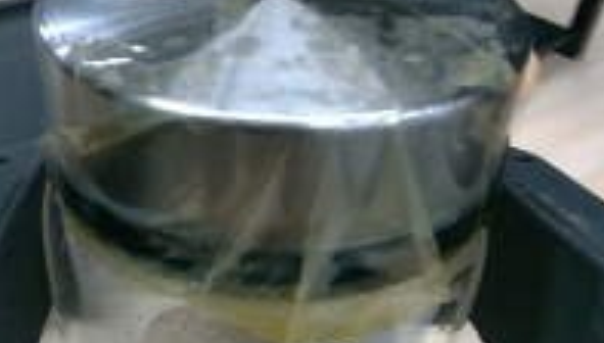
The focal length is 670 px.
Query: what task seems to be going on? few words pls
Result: probably gripping or handling a round metal-topped object
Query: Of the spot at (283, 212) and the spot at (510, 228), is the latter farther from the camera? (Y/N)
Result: Y
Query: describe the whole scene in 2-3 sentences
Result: A shiny, round metallic object with a dark band around it fills most of the view, with what looks like clear, slightly yellowish film over it. Dark parts, possibly the gripper's, sit on either side. The image is blurry, and a pale surface shows at the right.
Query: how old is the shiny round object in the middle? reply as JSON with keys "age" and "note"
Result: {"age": null, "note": "can't tell its age from a photo"}
